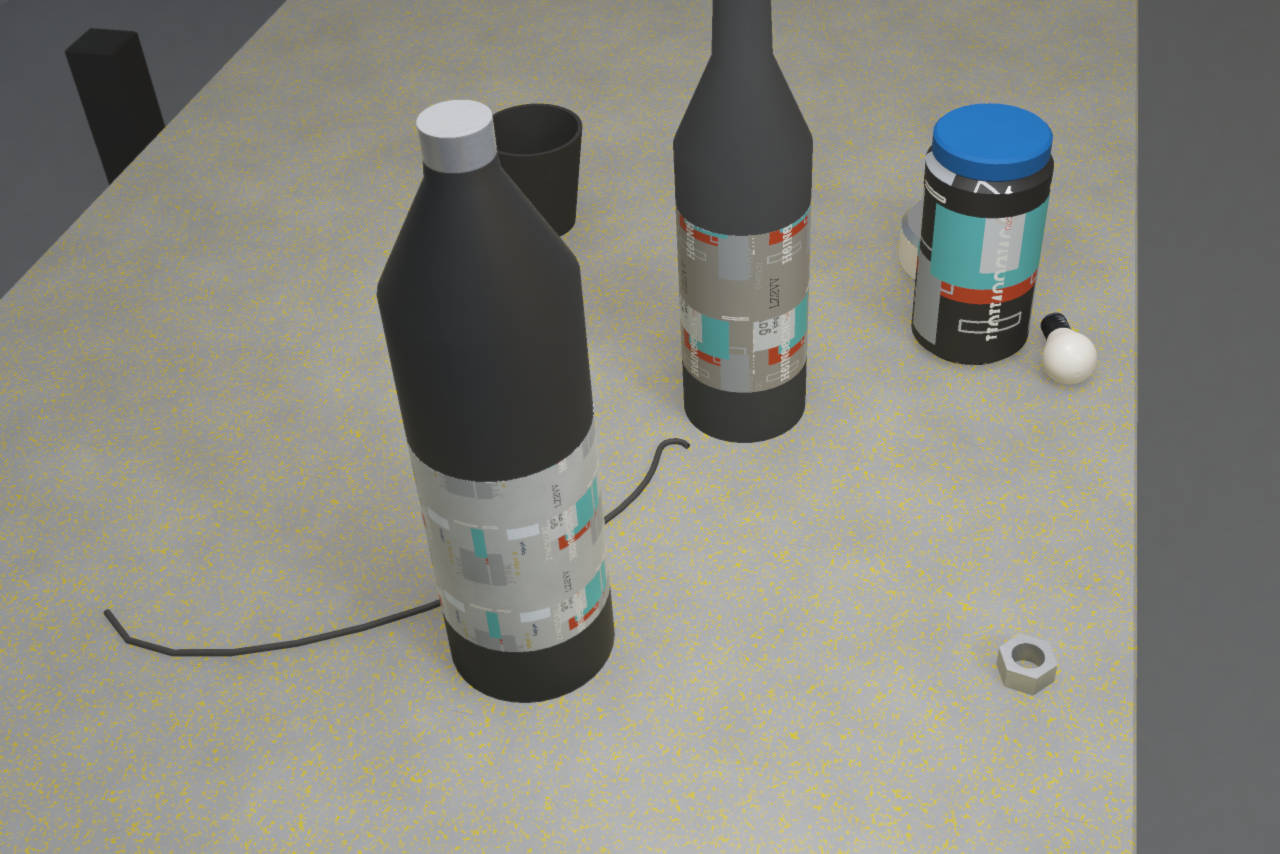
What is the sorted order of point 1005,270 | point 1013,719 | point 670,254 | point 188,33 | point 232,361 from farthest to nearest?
point 188,33 > point 670,254 > point 232,361 > point 1005,270 > point 1013,719

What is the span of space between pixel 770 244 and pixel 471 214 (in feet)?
0.835

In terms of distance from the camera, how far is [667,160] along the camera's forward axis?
1147mm

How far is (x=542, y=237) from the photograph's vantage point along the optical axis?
61.2cm

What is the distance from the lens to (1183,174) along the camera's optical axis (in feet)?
9.226

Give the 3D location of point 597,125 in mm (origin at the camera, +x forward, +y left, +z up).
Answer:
(1193, 34, 244)

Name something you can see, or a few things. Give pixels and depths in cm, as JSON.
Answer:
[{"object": "nut", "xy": [1029, 653], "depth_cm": 75.3}, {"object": "jar", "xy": [981, 232], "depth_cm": 86.7}]

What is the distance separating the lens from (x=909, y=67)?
4.067 ft

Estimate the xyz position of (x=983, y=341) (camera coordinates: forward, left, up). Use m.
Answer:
(0.919, -0.214, 0.053)

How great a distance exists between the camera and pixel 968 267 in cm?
88.5

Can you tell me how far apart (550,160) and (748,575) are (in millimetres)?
358

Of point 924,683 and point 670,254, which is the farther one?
point 670,254

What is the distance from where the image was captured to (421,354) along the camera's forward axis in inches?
24.08

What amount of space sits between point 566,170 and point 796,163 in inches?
11.48

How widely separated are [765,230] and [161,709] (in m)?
0.405

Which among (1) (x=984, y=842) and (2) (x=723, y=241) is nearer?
(1) (x=984, y=842)

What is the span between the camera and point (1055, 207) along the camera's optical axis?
1.069 m

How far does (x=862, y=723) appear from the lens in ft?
2.404
